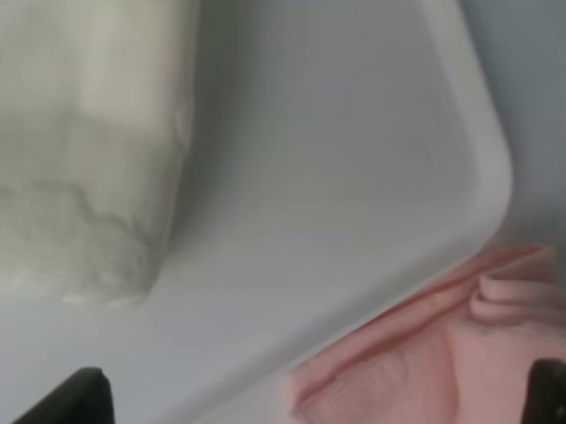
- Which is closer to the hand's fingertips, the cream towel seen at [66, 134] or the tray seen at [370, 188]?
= cream towel
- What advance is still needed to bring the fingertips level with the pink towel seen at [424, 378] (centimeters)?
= 11.7
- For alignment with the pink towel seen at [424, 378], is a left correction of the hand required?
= no
